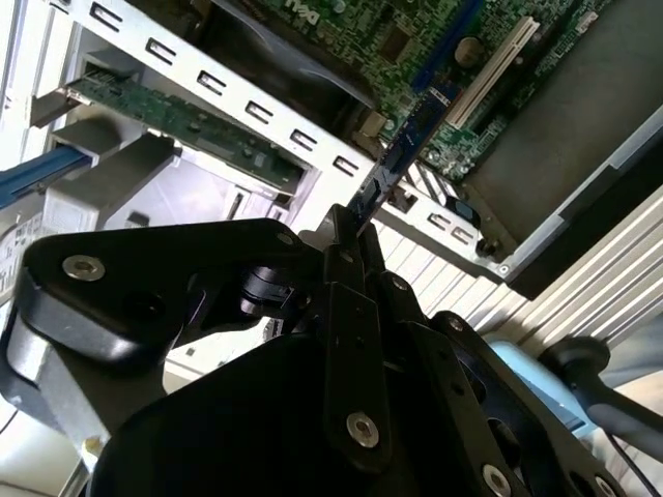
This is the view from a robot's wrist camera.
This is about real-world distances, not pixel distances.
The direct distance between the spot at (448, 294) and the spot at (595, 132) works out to 22.3 centimeters.
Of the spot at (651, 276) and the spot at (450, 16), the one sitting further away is the spot at (651, 276).
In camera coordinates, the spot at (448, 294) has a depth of 42.9 centimeters.
